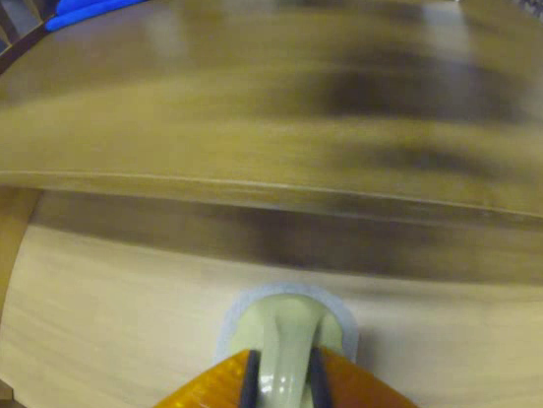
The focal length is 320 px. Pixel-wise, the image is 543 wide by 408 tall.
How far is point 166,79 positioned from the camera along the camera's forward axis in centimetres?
11.7

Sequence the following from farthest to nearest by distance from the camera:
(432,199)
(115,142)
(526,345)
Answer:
(526,345) → (115,142) → (432,199)

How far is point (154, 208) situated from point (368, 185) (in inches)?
6.89

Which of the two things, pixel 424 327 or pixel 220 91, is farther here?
pixel 424 327

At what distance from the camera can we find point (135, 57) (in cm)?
13.4

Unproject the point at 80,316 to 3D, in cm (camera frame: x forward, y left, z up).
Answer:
(18.3, 13.9, -8.9)

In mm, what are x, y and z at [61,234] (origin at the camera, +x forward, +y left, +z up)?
(220, 175, -25)

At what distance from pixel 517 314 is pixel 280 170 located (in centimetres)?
19.5

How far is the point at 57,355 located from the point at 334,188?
23.4 cm

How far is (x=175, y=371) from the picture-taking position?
0.16 meters

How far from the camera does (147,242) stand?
20.5 cm

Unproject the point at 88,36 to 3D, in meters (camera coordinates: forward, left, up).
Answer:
(0.174, 0.140, 0.148)

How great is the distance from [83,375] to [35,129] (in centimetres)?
18.1

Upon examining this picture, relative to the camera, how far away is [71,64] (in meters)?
0.15

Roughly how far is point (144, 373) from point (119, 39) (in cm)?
23.7

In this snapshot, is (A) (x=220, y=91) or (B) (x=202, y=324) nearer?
(A) (x=220, y=91)

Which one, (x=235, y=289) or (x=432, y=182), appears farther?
(x=235, y=289)

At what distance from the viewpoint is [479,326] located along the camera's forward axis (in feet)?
0.49

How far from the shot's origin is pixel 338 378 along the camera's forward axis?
0.09m

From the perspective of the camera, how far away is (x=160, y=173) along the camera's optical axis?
92mm

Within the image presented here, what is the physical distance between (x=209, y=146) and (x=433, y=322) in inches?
6.46

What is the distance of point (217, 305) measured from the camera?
179 mm

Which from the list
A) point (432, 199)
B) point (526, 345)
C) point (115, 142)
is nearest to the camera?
point (432, 199)
